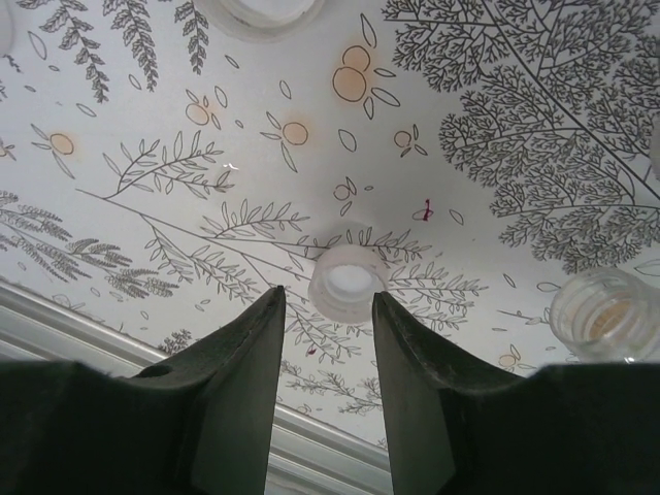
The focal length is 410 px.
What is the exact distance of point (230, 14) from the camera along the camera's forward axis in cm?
11.9

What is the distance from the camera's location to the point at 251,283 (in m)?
0.176

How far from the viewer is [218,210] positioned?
15.8 centimetres

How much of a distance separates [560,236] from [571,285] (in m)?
0.021

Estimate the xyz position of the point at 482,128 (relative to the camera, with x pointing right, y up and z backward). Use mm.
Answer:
(48, 37, -129)

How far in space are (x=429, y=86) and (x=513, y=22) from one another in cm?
2.7

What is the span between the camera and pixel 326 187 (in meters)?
0.147

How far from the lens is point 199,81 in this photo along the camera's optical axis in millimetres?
131

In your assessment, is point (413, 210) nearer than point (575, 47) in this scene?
No

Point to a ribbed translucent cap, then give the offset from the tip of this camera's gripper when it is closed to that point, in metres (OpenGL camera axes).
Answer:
(602, 315), offset (0.083, -0.002, 0.028)

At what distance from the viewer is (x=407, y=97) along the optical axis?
0.126 meters

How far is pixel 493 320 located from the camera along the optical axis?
0.171 meters

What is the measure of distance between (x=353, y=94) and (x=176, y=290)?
11.7 centimetres

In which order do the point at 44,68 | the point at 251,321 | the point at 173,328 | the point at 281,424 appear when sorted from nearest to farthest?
the point at 251,321, the point at 44,68, the point at 173,328, the point at 281,424

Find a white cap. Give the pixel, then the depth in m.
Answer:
(350, 282), 0.159 m

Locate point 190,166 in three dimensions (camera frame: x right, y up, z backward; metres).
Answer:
(-0.052, 0.029, -0.149)

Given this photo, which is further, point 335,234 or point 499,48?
point 335,234

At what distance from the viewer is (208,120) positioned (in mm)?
138
